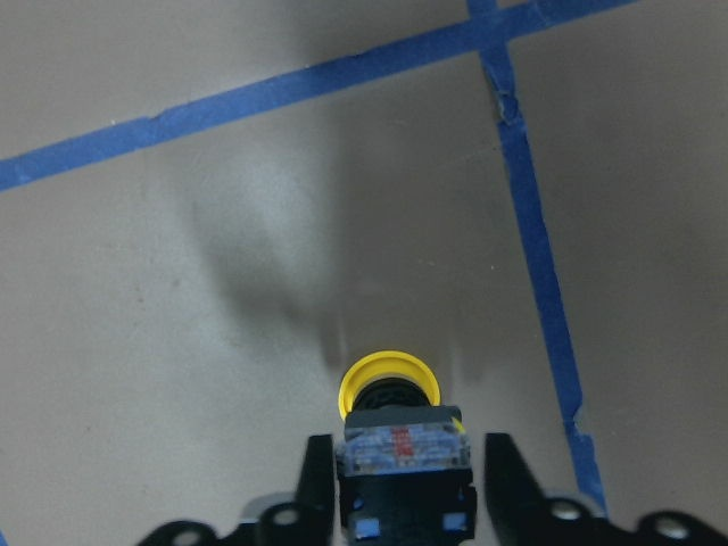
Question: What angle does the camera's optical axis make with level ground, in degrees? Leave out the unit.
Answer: 78

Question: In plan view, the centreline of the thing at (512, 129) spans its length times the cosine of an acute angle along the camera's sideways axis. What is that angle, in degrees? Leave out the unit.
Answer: 74

